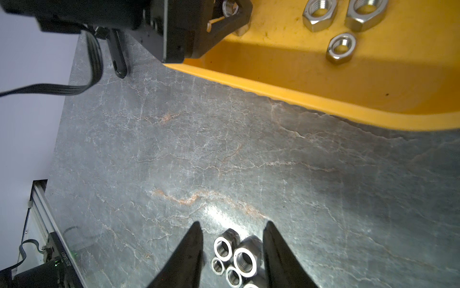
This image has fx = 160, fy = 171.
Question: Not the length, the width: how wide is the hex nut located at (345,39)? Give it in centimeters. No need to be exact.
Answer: 2

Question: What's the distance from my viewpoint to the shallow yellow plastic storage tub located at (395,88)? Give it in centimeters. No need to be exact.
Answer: 11

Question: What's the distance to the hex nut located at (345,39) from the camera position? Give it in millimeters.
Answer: 125

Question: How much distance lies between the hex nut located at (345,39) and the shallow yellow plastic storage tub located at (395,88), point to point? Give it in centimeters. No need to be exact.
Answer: 5

